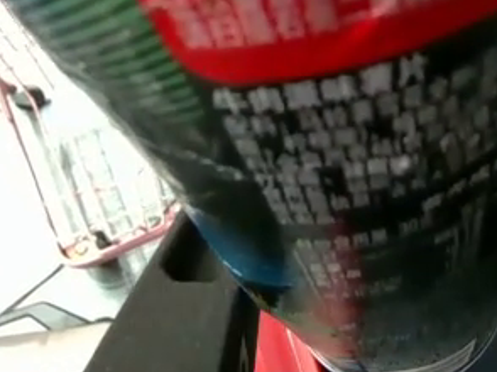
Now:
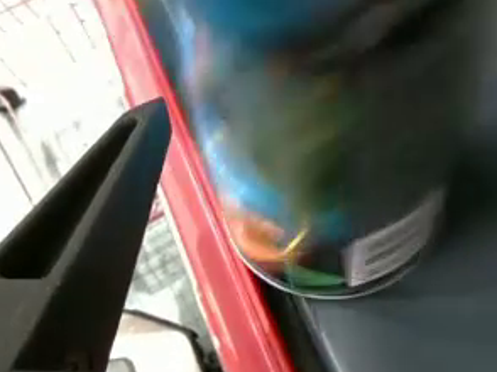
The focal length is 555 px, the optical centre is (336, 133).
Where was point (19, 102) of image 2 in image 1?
[44, 102]
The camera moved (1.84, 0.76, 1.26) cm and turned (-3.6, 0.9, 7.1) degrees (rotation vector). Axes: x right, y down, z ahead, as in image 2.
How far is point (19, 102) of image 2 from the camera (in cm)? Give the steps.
Same point in image 1: (44, 102)
Lens distortion: small
Without the rotation = (44, 102) rotated by (3.6, -0.9, -7.1) degrees = (28, 104)
Parallax in x = 28 - 19 = 9 px, too small to triangulate
Depth ~ 127.4 cm
